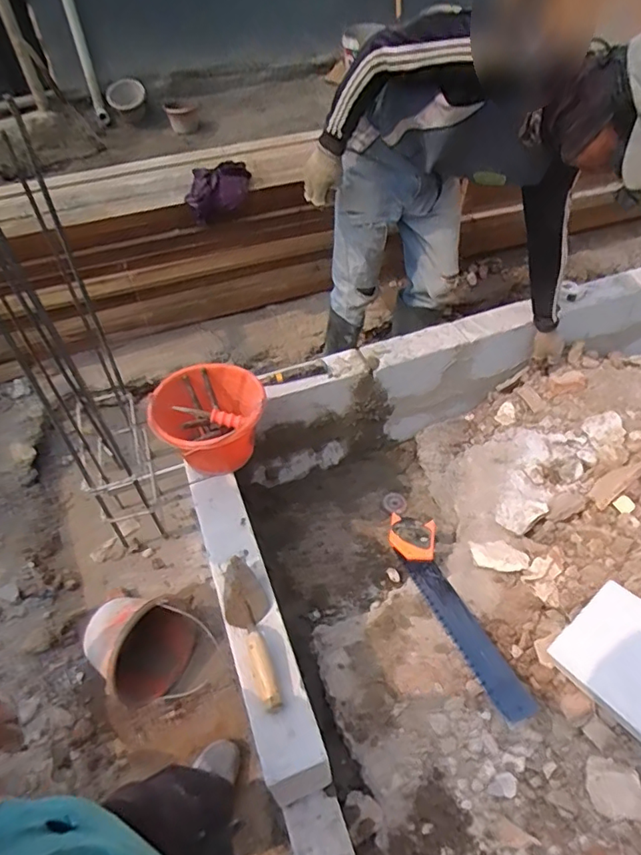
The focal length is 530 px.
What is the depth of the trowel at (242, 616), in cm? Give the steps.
Opposite edges: (242, 556), (260, 701)
Actual span ≈ 25.6 cm
Apparent span = √((260 − 242)² + (701 − 556)²) = 146 px
Distance from the camera = focal length × actual span / apparent span = 530 × 25.6 / 146 = 92.9 cm
